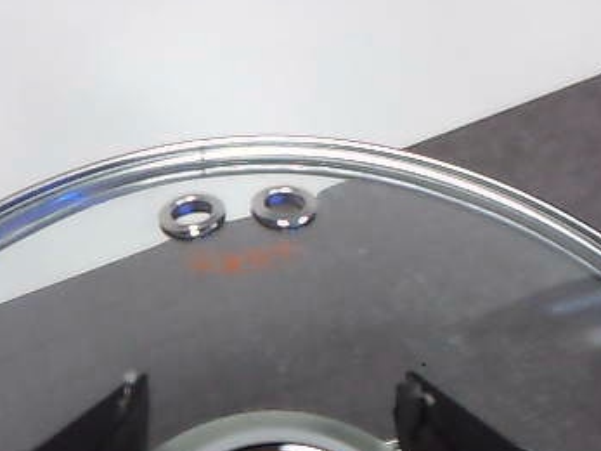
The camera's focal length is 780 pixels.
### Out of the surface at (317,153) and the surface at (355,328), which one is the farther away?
the surface at (355,328)

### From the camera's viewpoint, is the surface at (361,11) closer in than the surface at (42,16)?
nope

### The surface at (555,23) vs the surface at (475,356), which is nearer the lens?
the surface at (475,356)

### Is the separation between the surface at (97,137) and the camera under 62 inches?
yep

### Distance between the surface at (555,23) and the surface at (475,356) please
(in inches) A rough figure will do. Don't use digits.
eighteen inches

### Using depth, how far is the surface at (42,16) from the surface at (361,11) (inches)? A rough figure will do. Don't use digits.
twelve inches

